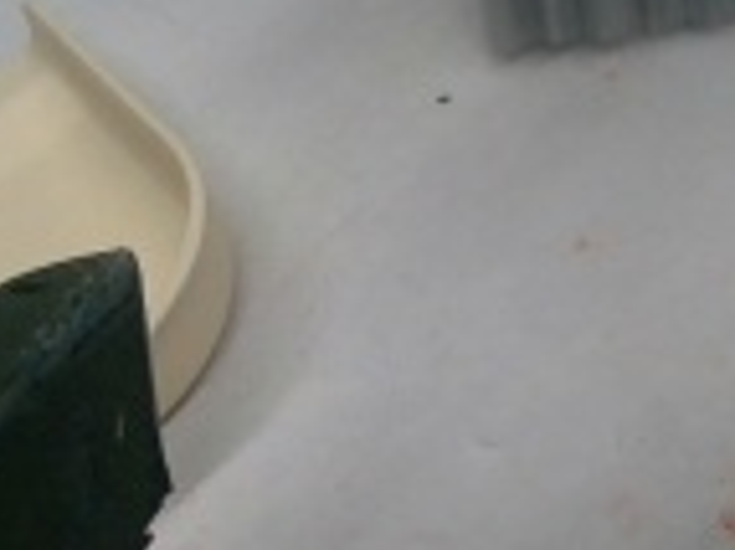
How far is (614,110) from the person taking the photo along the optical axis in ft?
0.625

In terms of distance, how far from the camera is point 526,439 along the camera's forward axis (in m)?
0.157

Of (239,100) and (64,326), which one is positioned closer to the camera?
(64,326)

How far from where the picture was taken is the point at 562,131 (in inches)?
7.52

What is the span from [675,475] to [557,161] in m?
0.062

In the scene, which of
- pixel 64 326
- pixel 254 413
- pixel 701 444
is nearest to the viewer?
pixel 64 326

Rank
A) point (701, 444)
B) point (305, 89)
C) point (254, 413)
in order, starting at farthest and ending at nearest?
point (305, 89), point (254, 413), point (701, 444)

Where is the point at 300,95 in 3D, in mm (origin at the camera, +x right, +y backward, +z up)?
(-12, -216, 33)

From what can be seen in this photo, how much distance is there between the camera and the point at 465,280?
0.582 feet

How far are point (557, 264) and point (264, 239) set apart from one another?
0.052 meters

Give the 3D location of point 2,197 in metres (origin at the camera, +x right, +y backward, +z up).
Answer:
(-0.068, -0.219, 0.014)

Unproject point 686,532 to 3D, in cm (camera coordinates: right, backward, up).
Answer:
(4.2, -14.1, -3.4)

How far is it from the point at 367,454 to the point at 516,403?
0.023m

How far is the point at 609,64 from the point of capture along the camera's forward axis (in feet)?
0.649

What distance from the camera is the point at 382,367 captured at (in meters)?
0.172

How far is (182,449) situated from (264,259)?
1.46 inches

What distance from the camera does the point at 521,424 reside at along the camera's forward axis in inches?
6.24

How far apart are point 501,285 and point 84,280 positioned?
85mm

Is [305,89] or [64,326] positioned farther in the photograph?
[305,89]

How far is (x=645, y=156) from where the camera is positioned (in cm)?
18.2

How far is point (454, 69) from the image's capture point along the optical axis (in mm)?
208

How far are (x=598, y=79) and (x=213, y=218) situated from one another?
0.072m
